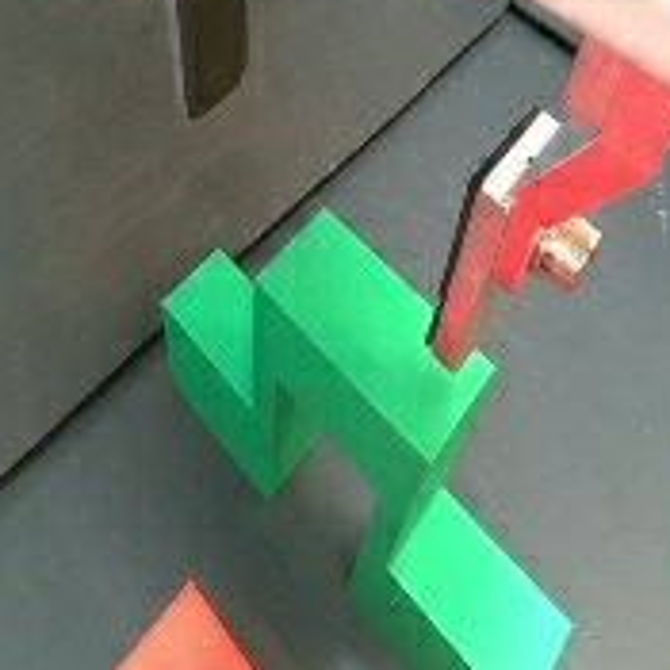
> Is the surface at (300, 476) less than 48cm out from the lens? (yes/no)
Yes
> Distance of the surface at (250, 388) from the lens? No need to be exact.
21cm
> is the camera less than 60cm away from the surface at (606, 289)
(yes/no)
Yes
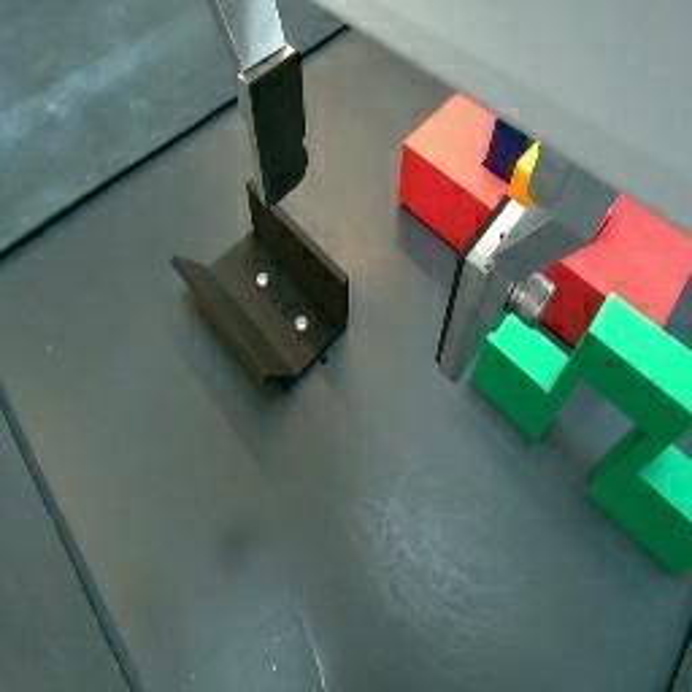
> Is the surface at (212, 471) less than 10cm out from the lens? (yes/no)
No
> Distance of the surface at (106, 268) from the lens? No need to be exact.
39cm
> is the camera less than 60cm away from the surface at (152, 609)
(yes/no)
Yes
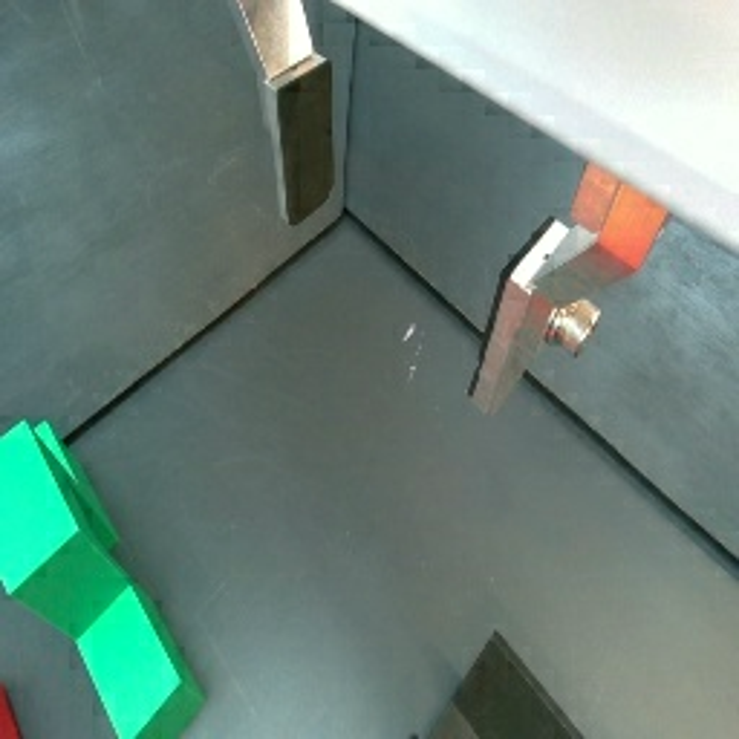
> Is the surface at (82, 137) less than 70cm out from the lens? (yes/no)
Yes
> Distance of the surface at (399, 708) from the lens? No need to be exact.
25cm
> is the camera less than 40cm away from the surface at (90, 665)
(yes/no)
Yes
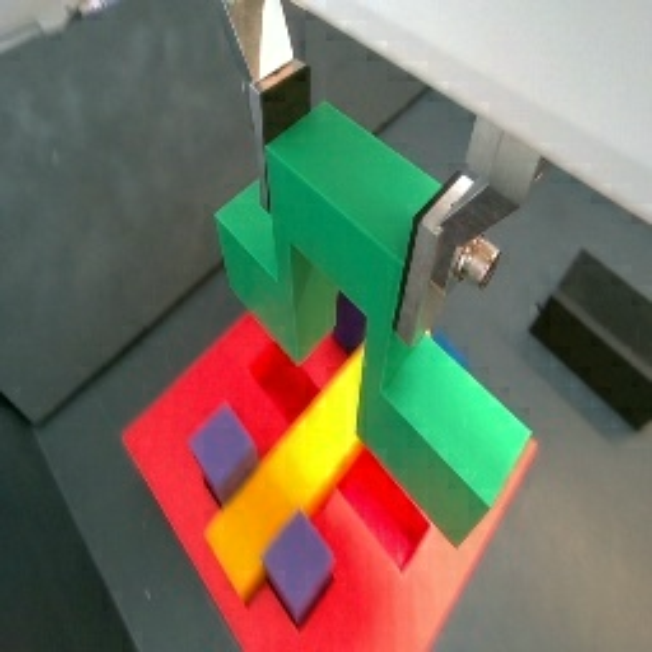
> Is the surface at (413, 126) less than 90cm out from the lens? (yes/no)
Yes
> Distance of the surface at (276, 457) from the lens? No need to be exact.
27cm
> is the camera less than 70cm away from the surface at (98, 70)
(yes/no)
Yes
